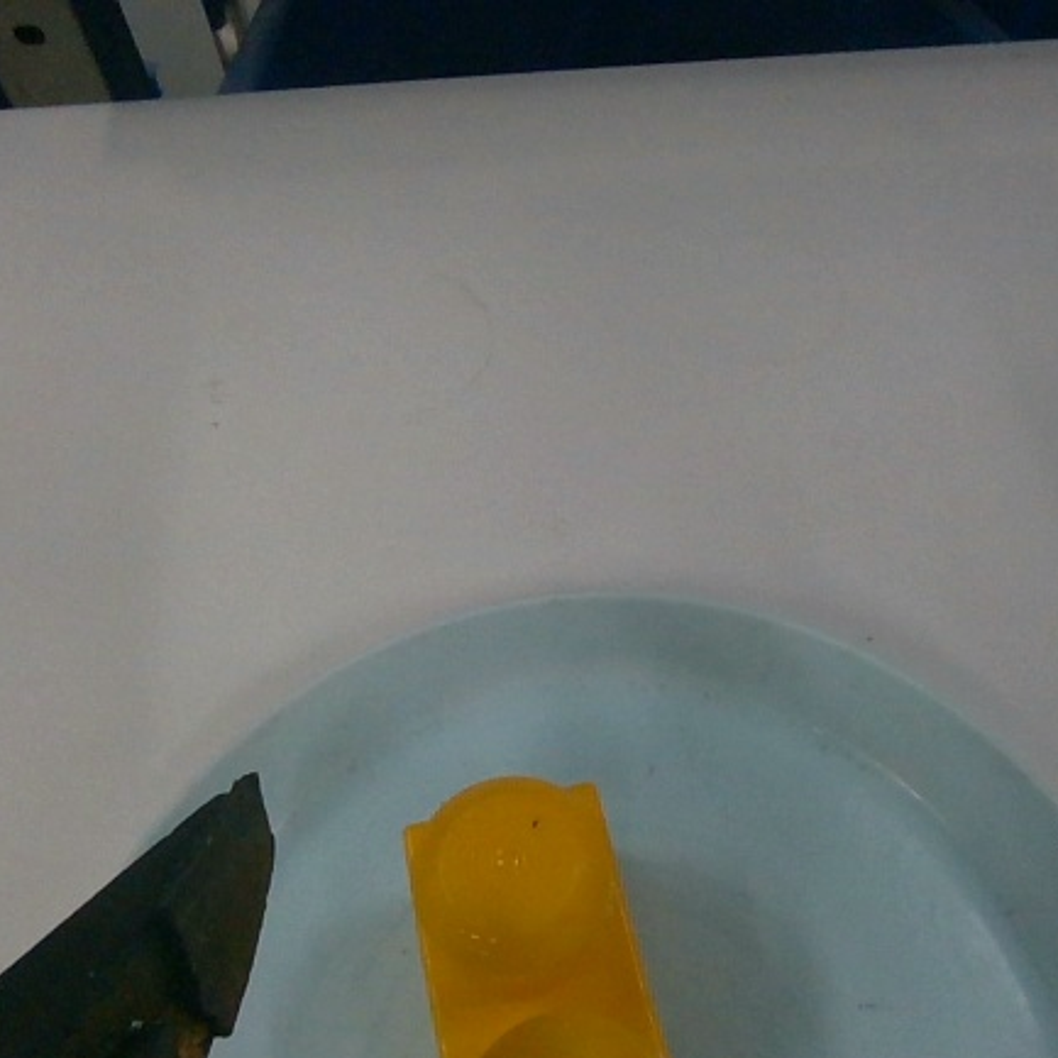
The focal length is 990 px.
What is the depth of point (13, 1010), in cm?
7.0
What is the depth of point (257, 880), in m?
0.100
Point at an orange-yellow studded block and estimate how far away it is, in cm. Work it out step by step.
Pixel: (541, 976)
Endpoints: (430, 1004), (644, 967)
Size in the image = √((644 - 430)² + (1004 - 967)²) = 217 px
Actual size ≈ 2.9 cm
Distance from the camera = focal length · actual size / size in the image = 990 · 2.9 / 217 = 13.2 cm
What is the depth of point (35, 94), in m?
0.447
